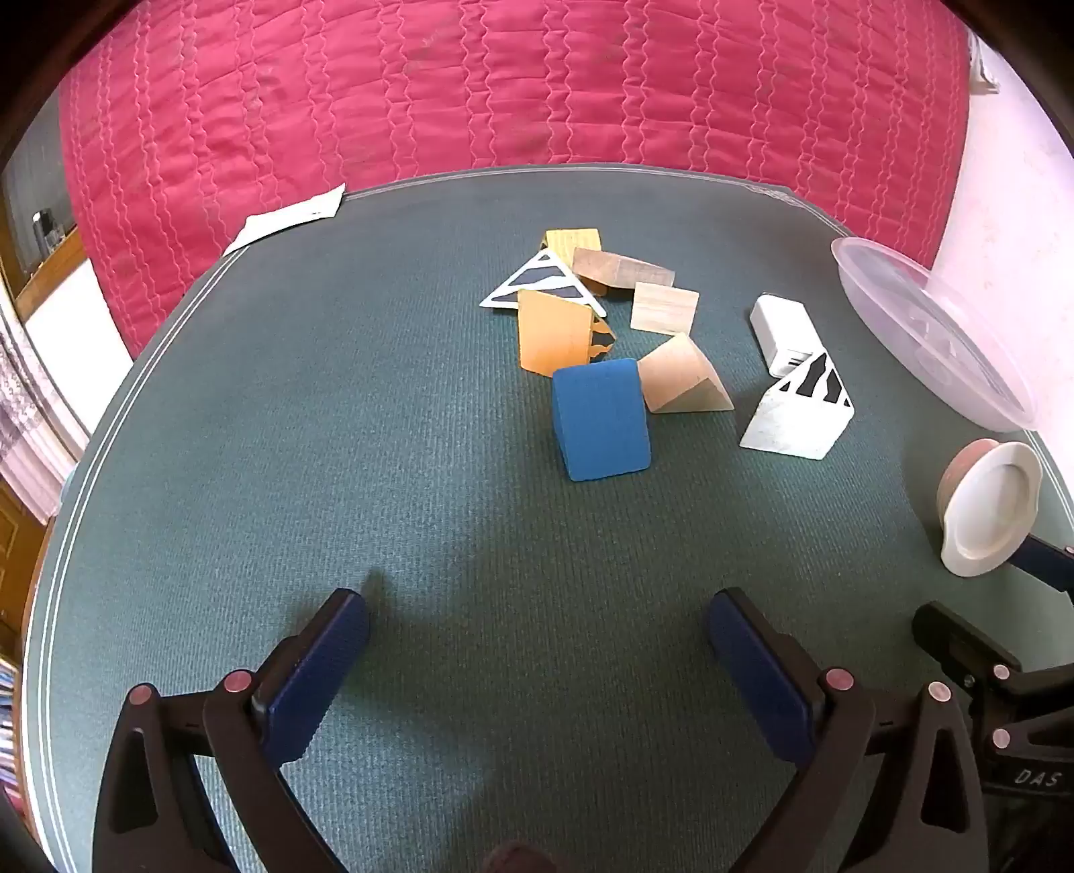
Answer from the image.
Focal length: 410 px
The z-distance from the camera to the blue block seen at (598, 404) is 13cm.
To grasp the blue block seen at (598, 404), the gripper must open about 3cm.
